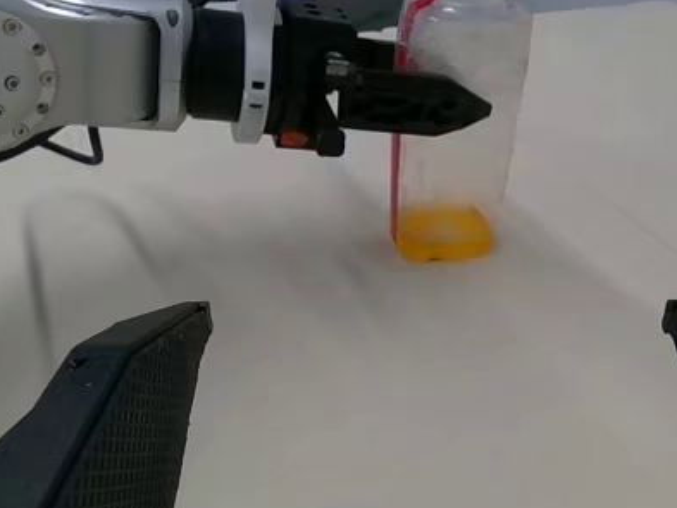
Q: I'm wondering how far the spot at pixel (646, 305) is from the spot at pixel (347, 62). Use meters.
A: 0.183 meters
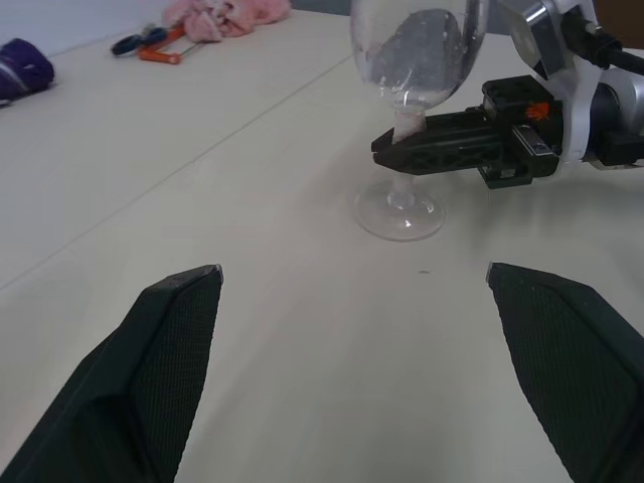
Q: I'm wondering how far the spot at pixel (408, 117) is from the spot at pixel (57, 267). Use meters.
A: 0.232 meters
